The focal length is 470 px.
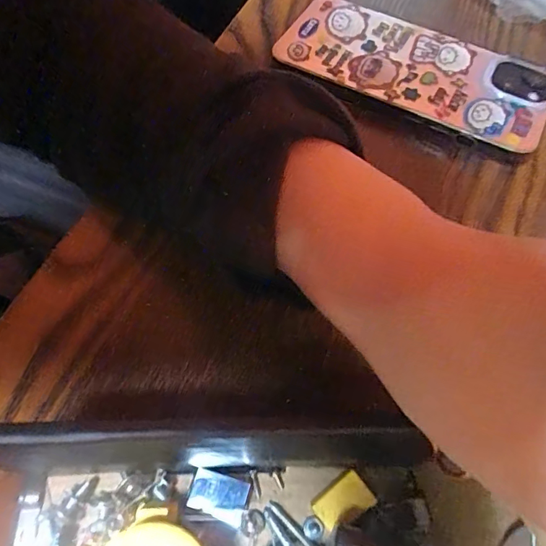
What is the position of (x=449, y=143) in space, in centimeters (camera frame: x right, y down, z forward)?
(8.5, -6.2, 23.2)

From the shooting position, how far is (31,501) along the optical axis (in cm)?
14.4

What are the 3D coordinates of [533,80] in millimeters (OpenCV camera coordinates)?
(130, -96, 242)

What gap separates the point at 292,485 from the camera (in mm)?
154

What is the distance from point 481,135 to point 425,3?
0.167 m

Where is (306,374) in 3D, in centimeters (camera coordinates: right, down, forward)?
(1.2, 3.7, 17.1)

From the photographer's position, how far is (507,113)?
23.6cm

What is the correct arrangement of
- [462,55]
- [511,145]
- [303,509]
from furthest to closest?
[462,55]
[511,145]
[303,509]

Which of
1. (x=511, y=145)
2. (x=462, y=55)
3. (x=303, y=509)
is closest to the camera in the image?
(x=303, y=509)

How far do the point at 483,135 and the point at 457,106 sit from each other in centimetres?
2.0

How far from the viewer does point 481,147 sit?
22.8 centimetres

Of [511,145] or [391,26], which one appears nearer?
[511,145]

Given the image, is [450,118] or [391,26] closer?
[450,118]

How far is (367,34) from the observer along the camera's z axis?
0.862ft

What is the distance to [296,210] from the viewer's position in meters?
0.132

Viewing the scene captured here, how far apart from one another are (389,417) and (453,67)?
0.611 ft

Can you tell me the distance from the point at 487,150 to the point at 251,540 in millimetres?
196

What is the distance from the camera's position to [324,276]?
0.124 meters

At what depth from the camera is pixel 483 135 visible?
228 millimetres

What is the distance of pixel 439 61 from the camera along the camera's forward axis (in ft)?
0.822

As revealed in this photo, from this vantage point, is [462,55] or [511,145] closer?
[511,145]

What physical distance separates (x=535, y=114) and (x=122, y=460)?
0.785ft
